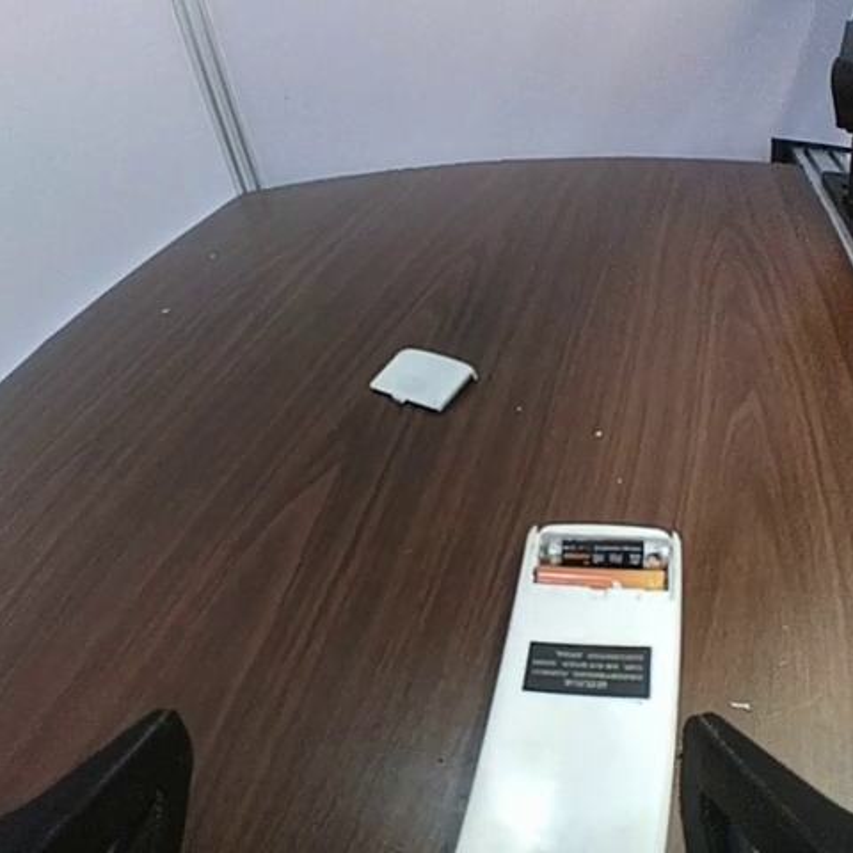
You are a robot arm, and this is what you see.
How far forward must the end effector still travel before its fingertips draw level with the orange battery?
0.093 m forward.
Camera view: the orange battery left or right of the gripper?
Right, as far as I can tell.
